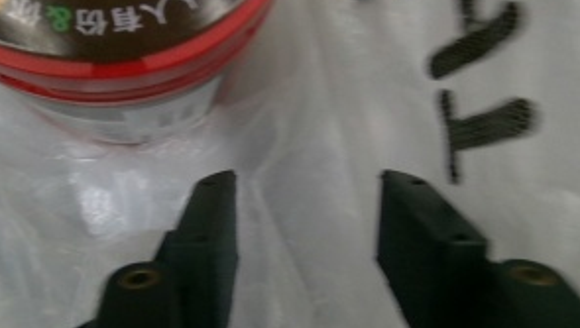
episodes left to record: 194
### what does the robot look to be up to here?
Probably reaching for a container

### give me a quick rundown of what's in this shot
A round container with a red rim and a dark lid with white Chinese characters sits at the top left, partly cut off. It rests on a wrinkled, whitish plastic-looking surface with bold black markings at the upper right. Two dark gripper fingers come in from the bottom.

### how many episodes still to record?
194 episodes

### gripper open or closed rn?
It's open, with a clear gap between the two fingers.

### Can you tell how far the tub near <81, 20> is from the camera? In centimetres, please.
The tub near <81, 20> sits about 5.6 centimetres away.

